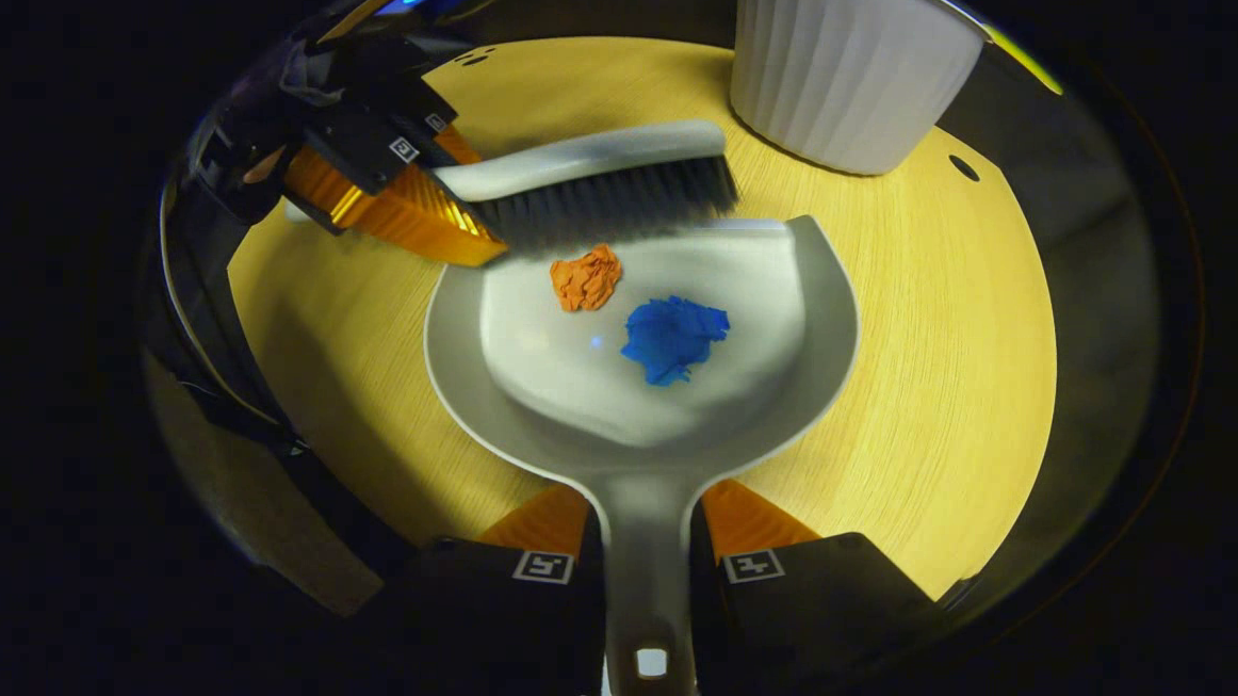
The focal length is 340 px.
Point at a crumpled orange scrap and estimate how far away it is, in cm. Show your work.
Pixel: (585, 277)
Edges: (555, 293), (621, 268)
Size in the image = √((621 - 555)² + (293 - 268)²) = 71 px
Real size ≈ 3.8 cm
Depth = focal length × real size / size in the image = 340 × 3.8 / 71 = 18.2 cm
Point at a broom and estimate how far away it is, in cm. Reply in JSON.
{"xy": [609, 208], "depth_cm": 15.5}
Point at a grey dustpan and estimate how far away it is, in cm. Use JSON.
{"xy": [801, 355], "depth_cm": 15.5}
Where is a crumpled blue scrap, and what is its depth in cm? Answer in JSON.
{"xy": [670, 338], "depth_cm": 16.5}
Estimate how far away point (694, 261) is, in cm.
18.2
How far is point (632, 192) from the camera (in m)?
0.153
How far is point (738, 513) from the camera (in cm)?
9.6
